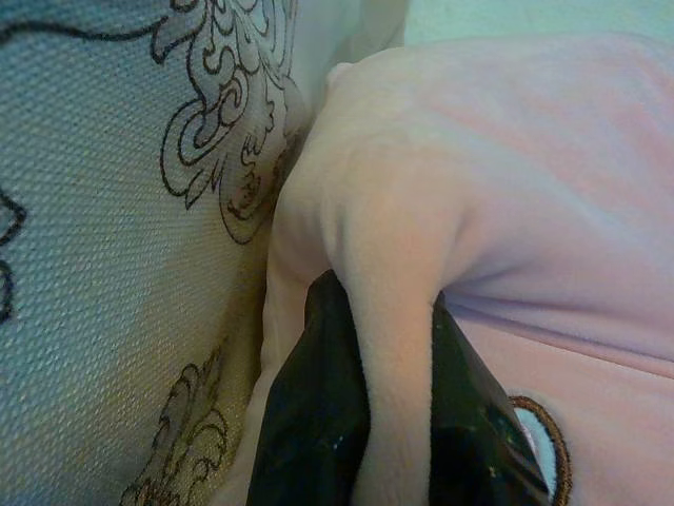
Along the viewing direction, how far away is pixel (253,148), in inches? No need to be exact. approximately 5 in
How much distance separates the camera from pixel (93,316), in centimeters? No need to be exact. approximately 9 cm
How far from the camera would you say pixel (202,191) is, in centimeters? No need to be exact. approximately 11 cm
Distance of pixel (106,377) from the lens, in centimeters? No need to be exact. approximately 9 cm
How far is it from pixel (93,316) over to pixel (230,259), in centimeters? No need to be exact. approximately 5 cm
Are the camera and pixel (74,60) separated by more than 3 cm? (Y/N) Y
